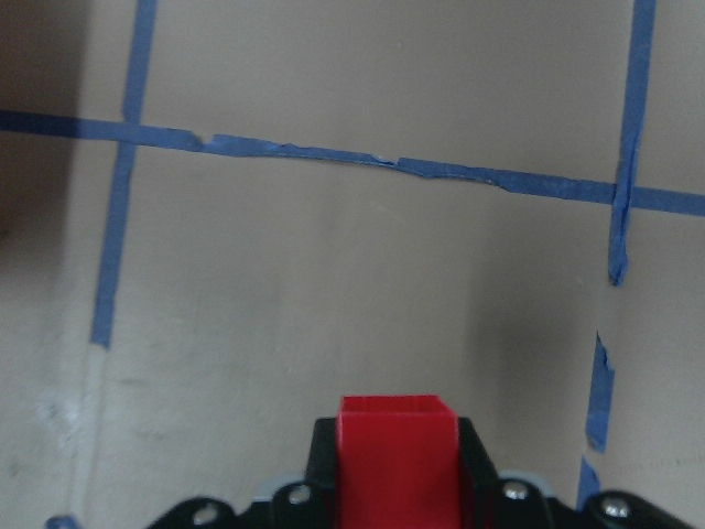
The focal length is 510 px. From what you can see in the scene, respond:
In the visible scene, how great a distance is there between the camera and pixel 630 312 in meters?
0.24

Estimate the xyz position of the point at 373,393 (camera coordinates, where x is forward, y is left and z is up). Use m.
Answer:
(0.243, -0.009, -0.061)

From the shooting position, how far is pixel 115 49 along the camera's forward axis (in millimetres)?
250

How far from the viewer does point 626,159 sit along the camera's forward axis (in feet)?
0.78

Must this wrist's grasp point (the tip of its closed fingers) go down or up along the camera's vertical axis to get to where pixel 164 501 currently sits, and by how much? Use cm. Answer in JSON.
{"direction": "down", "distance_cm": 5.7}

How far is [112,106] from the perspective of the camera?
0.25 metres

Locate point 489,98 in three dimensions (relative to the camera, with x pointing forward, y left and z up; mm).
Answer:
(241, -63, 78)

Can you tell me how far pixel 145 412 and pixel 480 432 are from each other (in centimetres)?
16.0

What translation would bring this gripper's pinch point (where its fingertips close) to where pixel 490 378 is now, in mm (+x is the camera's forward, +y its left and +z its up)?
(80, -52, 4)

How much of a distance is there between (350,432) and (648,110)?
0.21 metres

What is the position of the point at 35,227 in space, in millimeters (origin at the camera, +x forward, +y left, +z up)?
(251, 157, 18)

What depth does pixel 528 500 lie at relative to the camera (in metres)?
0.11

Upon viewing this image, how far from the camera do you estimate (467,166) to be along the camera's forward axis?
242 mm

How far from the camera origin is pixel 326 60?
245 mm

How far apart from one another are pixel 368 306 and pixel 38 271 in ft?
0.54

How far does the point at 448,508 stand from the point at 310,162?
6.49 inches

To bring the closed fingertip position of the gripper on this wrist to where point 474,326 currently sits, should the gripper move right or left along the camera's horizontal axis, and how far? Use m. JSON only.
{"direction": "right", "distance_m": 0.044}

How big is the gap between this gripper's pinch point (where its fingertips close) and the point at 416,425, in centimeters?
2.8

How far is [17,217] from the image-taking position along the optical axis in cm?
25.2

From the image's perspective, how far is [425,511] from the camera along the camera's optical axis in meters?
0.13

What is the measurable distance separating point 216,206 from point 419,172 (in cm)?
9.8

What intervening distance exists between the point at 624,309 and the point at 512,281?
5.2cm
